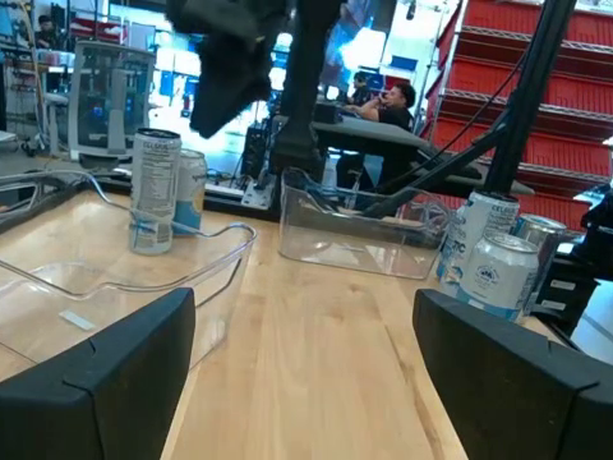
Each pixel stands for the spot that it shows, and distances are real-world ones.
Q: Measure the straight-line distance from the spot at (68,191) to the spot at (55,27).
A: Around 172.4 inches
Q: Measure the straight-line distance from the spot at (54,334) to the spot at (487,343).
A: Around 14.8 inches
Q: Measure the straight-line distance from the spot at (116,173) to the spot at (249,212).
A: Around 11.2 inches
